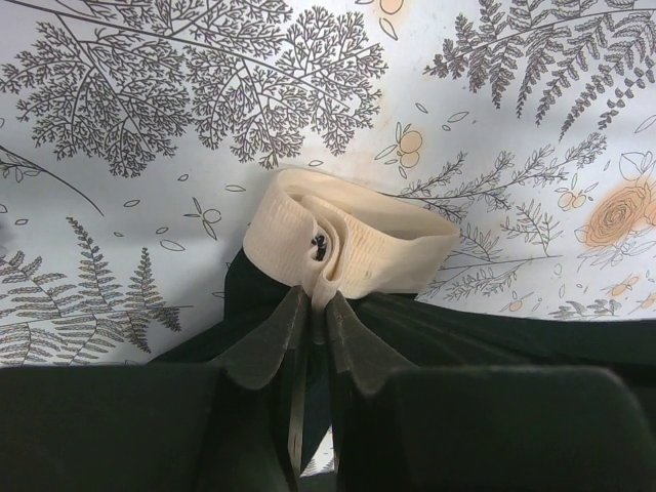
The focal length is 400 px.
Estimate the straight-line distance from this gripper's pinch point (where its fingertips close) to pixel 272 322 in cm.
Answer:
4.4

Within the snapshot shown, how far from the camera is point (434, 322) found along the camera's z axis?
0.150 m

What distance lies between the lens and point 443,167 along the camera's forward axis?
0.177m

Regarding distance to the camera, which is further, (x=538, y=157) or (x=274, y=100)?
(x=538, y=157)

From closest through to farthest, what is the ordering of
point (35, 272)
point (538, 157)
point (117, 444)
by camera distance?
point (117, 444) → point (35, 272) → point (538, 157)

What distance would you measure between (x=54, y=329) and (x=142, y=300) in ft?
0.126

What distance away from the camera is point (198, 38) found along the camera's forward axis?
0.123 metres

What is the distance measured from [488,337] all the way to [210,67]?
0.425 feet

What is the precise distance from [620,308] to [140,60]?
0.345 metres

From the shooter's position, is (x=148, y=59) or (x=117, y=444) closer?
(x=117, y=444)

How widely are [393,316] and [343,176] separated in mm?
60

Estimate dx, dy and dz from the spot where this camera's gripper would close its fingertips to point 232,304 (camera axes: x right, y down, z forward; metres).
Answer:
(-0.038, 0.007, 0.033)

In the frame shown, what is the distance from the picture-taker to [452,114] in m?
0.163

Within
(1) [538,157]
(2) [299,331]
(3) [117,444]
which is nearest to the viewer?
(3) [117,444]

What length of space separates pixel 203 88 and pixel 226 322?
0.103 metres

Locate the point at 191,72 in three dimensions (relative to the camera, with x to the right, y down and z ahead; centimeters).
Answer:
(-4.1, -5.7, 12.8)

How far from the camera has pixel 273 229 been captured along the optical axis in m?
0.146

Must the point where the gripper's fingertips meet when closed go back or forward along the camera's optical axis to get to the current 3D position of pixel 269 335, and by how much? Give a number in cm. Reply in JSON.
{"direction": "back", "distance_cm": 5.3}

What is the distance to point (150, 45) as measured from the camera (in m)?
0.121

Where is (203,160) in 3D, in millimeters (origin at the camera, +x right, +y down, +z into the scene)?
(-42, -32, 146)

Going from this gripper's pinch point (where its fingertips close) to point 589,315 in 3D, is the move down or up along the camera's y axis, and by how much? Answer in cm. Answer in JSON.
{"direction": "down", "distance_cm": 3.0}

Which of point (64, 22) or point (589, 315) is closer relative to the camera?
point (64, 22)

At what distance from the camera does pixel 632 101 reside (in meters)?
0.185

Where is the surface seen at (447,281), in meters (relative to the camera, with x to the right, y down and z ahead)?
(0.071, 0.018, 0.223)

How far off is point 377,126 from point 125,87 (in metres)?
0.090

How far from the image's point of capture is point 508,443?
0.030 meters

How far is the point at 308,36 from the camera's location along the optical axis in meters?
0.132
